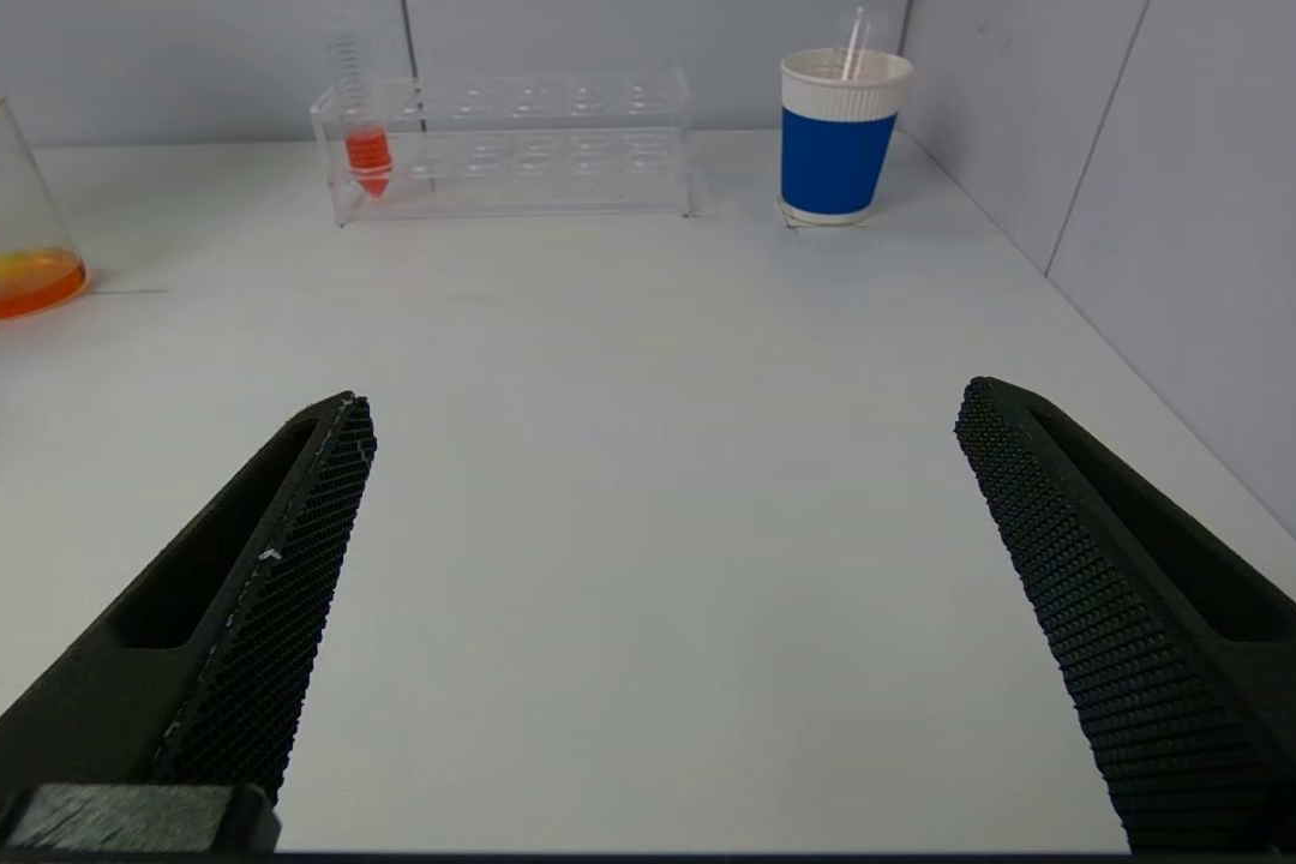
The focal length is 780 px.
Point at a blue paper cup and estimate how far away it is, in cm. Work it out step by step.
Position in the image: (837, 112)
Edges: (847, 81), (847, 223)
Size in pixels = 223 - 81 = 142 px
Physical size: about 8.8 cm
Distance = focal length * physical size / size in pixels = 780 * 8.8 / 142 = 48.3 cm
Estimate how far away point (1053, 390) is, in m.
0.36
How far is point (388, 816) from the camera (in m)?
0.21
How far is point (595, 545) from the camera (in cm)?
29.3
